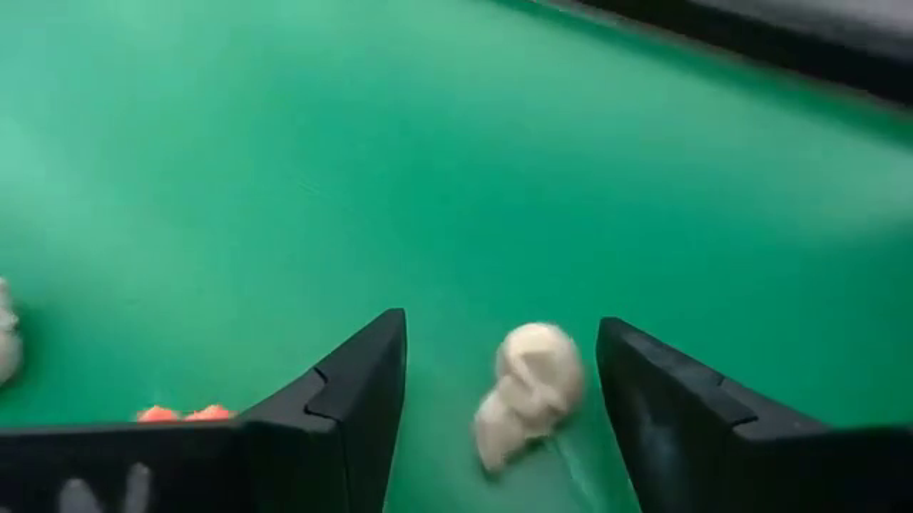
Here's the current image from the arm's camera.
| sideways alignment to the cream skull at x=531, y=392 (cm; count left as positive) | -0.6 |
